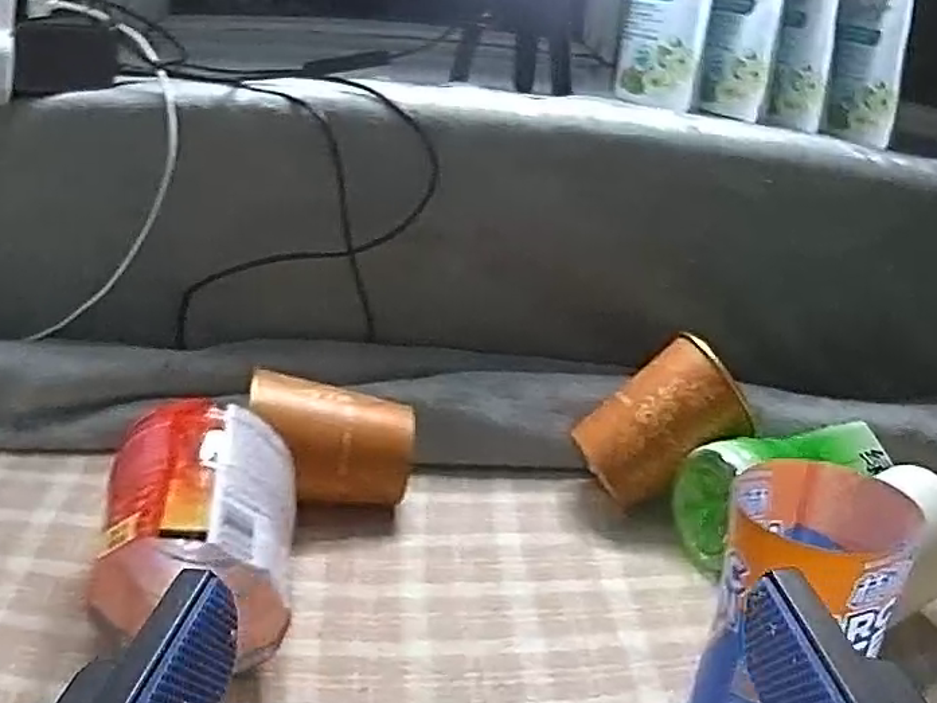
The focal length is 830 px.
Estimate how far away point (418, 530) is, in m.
0.415
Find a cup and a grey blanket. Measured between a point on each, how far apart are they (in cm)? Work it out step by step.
Cup: at (682, 398), depth ≈ 41.8 cm
Grey blanket: at (488, 410), depth ≈ 46.0 cm
Offset across the image ≈ 10.0 cm
Depth offset = 46.0 - 41.8 = 4.2 cm
Distance = √(offset across the image² + depth offset²) = √(10.0² + 4.2²) = 10.8 cm
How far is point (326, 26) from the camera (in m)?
1.140
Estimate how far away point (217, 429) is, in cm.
32.7
